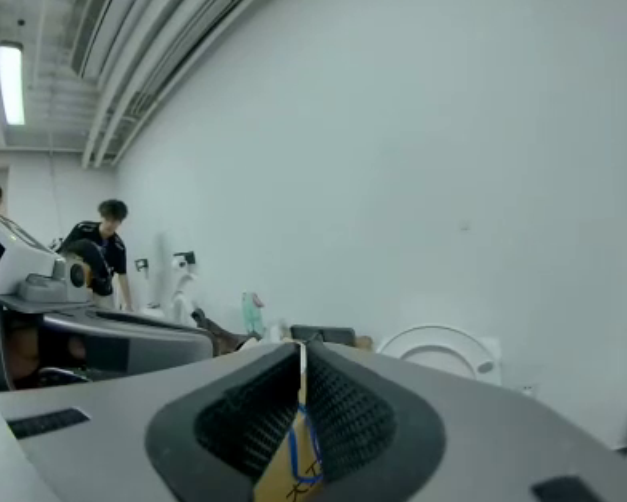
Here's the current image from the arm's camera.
the point at <317, 2> range from camera (millimetres):
873
camera range to the point at <511, 79> (millimetres):
561
the point at <333, 40> z distance from camera (millimetres):
880
range to the point at <445, 98> (millimetres):
699
distance the point at <445, 98> to the point at <333, 40> (millimetres):
605
